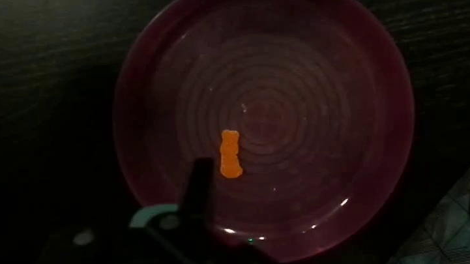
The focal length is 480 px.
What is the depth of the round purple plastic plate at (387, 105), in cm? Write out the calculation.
Physical size ≈ 18.3 cm
Edges: (130, 49), (404, 168)
Size in the image = sqrt((404 - 130)^2 + (168 - 49)^2) = 299 px
Distance = focal length * physical size / size in the image = 480 * 18.3 / 299 = 29.4 cm
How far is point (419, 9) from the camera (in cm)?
29.8
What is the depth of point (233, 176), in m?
0.314
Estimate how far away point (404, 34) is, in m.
0.302
